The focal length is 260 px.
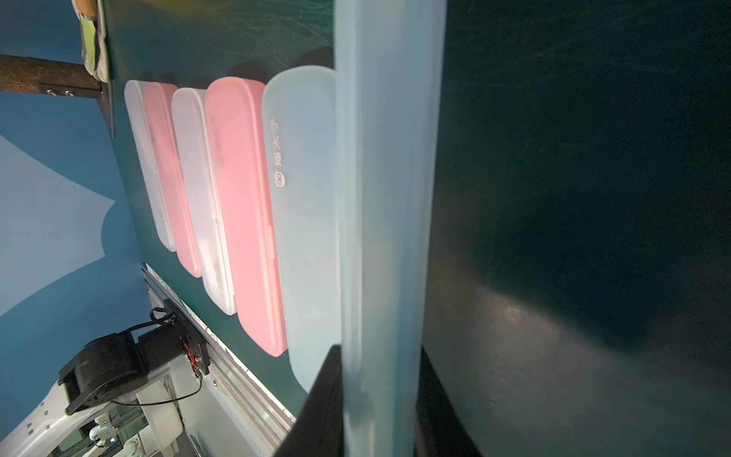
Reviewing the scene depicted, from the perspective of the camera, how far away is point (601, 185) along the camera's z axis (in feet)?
0.272

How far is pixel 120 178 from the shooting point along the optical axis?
0.615 metres

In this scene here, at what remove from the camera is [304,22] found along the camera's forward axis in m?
0.146

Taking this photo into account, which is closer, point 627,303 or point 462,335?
point 627,303

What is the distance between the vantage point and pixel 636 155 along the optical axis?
0.077 m

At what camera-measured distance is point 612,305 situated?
8.8 cm

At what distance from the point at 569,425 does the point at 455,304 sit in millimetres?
60

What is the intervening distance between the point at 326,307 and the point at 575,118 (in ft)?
0.486

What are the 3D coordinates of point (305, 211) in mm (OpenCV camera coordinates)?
(-37, -2, 156)

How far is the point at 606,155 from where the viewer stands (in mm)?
81

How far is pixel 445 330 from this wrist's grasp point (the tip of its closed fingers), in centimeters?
5.2

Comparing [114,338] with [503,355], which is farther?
[114,338]

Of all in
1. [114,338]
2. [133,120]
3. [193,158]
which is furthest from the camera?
[114,338]

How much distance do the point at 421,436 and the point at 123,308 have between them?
0.907m

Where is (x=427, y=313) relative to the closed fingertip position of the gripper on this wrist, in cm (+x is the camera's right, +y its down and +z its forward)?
(2.8, -0.2, 4.2)

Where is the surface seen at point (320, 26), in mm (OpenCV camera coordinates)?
(-25, -96, 140)

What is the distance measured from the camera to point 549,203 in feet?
0.303

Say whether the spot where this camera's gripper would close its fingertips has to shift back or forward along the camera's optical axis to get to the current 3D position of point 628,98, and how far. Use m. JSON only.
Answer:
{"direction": "back", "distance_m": 0.019}

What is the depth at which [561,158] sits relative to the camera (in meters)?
0.087

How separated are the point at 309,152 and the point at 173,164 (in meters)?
0.241

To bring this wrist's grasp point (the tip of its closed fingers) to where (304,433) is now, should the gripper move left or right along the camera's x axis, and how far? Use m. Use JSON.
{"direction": "left", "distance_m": 0.020}

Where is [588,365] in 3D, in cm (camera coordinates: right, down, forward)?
(8.4, 5.3, 9.6)

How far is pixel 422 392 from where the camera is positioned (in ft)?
0.253

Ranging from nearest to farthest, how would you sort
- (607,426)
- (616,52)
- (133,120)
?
(616,52) < (607,426) < (133,120)

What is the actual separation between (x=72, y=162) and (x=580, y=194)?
2.821 feet

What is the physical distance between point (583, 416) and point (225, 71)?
290 millimetres

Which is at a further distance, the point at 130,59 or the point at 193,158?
the point at 130,59
